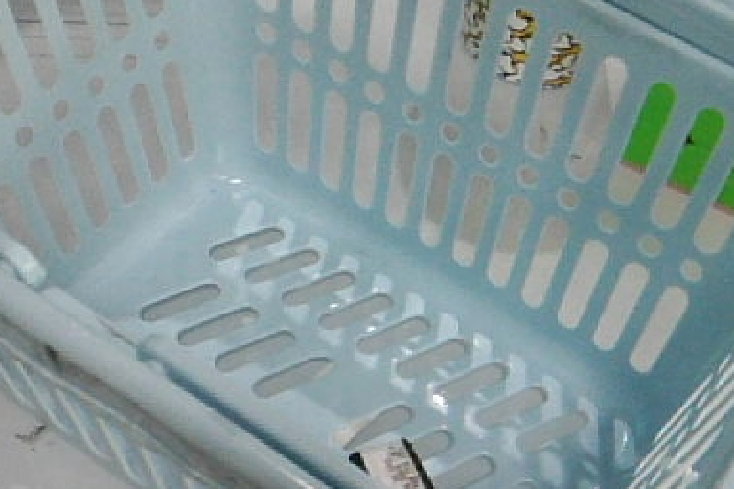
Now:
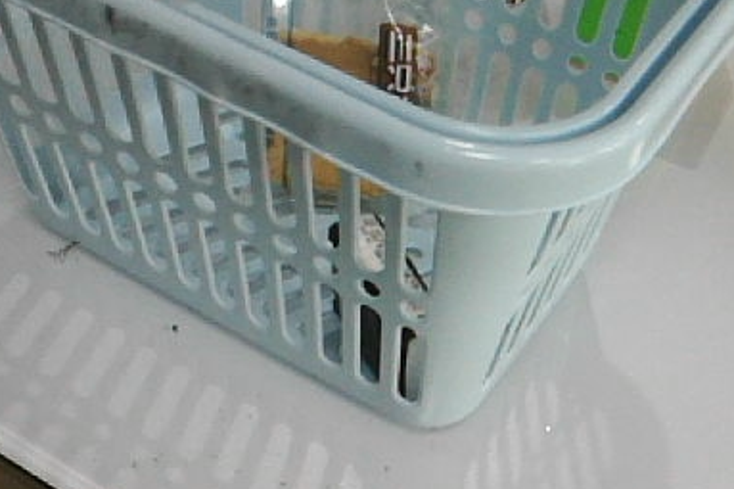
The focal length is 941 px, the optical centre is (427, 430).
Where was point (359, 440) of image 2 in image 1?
out of view
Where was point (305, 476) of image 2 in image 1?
out of view
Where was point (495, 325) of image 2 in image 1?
out of view
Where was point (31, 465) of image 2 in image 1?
out of view
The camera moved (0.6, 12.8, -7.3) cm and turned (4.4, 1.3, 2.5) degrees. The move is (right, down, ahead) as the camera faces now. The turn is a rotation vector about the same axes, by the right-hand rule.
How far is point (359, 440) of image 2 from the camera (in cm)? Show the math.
In image 1: out of view, so can't triangulate
Estimated depth ≈ 42.9 cm
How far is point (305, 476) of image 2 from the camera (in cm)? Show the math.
In image 1: out of view, so can't triangulate
Estimated depth ≈ 41.5 cm
